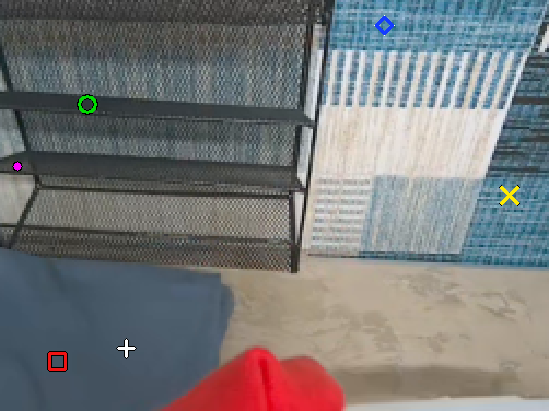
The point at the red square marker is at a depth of 45.1 cm.
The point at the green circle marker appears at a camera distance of 52.6 cm.
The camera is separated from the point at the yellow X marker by 67.1 cm.
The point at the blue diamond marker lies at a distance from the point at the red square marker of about 44.5 cm.
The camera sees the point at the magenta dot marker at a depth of 55.6 cm.
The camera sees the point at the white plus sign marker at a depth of 46.7 cm.
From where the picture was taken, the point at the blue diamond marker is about 55.1 cm away.
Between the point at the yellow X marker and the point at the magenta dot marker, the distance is 58.4 cm.
